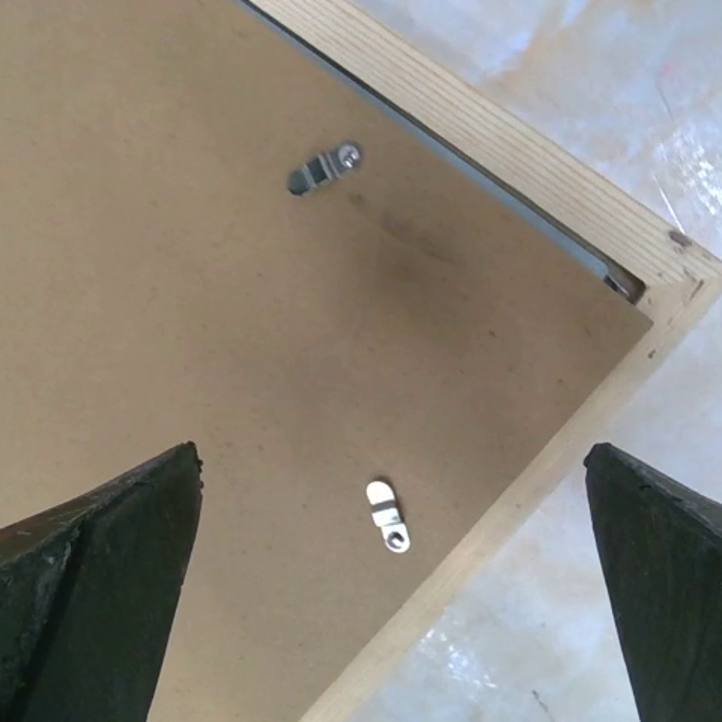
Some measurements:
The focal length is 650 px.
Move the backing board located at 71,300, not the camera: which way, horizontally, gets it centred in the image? right
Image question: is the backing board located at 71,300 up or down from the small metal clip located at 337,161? down
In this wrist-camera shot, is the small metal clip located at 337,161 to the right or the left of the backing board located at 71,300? right
